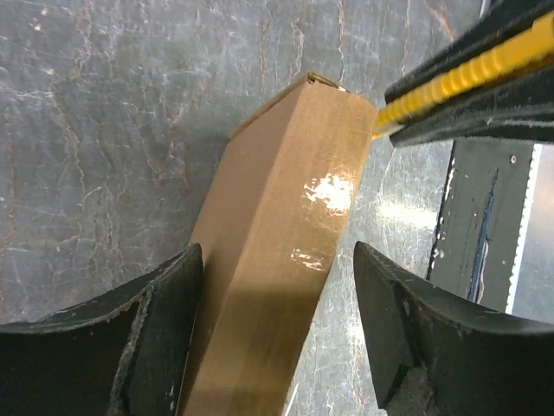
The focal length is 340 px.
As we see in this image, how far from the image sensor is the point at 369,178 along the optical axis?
0.964 ft

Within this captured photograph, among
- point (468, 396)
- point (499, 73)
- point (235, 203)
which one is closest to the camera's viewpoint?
point (468, 396)

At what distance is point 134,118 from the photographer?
221mm

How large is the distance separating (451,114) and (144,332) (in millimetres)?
127

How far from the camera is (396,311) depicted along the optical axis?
0.094 meters

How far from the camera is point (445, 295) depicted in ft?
0.298

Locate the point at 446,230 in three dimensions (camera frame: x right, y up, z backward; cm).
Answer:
(15.9, -2.1, -32.8)

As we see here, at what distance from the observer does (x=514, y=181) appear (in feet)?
1.189

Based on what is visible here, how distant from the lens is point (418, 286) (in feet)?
0.317

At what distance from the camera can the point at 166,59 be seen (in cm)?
22.8

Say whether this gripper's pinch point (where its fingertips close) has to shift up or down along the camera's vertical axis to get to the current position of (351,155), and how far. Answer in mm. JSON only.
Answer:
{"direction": "up", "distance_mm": 39}

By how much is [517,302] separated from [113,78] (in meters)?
0.443

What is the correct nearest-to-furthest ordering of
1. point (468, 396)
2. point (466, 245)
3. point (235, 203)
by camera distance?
point (468, 396)
point (235, 203)
point (466, 245)

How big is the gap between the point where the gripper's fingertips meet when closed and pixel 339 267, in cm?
14.7

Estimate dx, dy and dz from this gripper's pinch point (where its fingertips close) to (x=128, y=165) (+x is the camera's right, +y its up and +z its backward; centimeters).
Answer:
(-9.8, 4.8, -7.1)

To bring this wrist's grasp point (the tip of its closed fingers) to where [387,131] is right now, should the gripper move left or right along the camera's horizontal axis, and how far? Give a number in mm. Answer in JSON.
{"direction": "right", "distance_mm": 52}

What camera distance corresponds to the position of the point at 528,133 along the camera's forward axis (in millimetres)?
144

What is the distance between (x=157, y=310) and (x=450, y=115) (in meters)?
0.123

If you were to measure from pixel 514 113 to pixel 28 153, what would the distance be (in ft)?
0.800

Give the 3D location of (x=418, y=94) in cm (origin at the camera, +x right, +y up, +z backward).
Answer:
(5.5, 4.6, -13.6)

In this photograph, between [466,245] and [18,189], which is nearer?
[18,189]

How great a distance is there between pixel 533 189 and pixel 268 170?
0.385 m

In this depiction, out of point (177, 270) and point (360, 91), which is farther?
point (360, 91)

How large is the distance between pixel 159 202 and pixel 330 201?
0.145 meters

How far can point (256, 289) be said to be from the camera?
0.115m

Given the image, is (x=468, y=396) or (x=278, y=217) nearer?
(x=468, y=396)

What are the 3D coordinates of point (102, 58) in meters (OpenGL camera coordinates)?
(-0.114, 0.095, -0.213)
